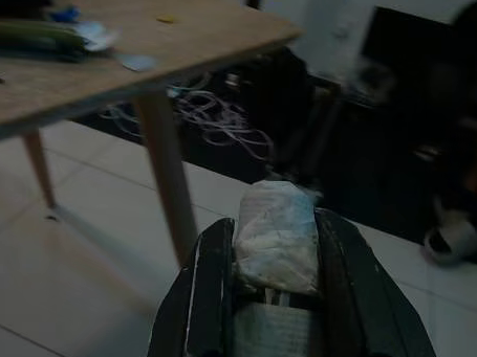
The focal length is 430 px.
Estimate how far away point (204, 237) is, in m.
0.10
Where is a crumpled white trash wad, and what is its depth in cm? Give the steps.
Position in the image: (274, 235)
Opposite edges: (234, 237), (318, 237)
Apparent size = 318 - 234 = 84 px
Actual size ≈ 1.9 cm
Depth = focal length * actual size / apparent size = 430 * 1.9 / 84 = 9.7 cm
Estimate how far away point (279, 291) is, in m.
0.08
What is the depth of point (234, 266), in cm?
8.9
